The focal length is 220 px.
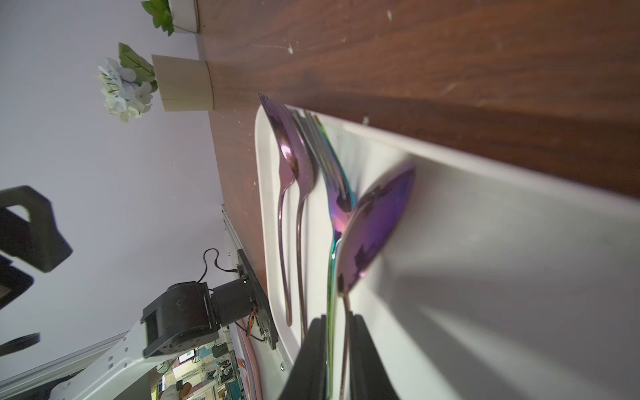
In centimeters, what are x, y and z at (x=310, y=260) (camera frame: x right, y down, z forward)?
(-1.1, 4.0, 16.0)

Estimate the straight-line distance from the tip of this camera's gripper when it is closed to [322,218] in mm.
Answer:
56

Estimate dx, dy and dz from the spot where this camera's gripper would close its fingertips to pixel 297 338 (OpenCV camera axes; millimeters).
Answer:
(-29, 80, 134)

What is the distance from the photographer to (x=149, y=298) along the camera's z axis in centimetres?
62.2

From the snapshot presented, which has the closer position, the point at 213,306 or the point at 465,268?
the point at 465,268

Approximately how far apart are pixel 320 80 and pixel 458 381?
0.428 feet

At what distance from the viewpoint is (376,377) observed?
0.203ft

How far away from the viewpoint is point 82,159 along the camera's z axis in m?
0.48

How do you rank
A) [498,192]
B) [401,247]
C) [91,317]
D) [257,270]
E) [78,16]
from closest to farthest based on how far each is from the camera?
[498,192]
[401,247]
[257,270]
[78,16]
[91,317]

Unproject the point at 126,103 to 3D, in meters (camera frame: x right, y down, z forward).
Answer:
(-0.309, -0.140, 0.346)

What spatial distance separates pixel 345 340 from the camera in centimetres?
12.3

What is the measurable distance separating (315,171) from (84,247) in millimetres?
690

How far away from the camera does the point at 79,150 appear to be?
1.547 ft

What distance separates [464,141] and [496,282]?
3.8 centimetres

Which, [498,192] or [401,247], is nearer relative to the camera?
[498,192]

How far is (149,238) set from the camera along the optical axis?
58.1 centimetres

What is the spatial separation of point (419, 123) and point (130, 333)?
1.594ft

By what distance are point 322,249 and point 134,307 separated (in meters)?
0.74

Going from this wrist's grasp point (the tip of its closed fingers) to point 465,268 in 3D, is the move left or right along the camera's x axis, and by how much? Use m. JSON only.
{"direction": "right", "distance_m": 0.042}

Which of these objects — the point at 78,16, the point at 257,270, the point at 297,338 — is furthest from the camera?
the point at 78,16

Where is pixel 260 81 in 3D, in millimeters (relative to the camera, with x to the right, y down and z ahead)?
(-55, -93, 188)

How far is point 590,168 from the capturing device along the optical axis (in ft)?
0.14

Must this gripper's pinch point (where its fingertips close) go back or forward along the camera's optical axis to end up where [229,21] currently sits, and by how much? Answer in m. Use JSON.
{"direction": "forward", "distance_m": 0.132}

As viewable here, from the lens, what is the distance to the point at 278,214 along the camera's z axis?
0.613 ft

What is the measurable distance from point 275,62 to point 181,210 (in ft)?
1.91

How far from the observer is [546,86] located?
0.05 meters

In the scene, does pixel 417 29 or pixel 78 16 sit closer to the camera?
pixel 417 29
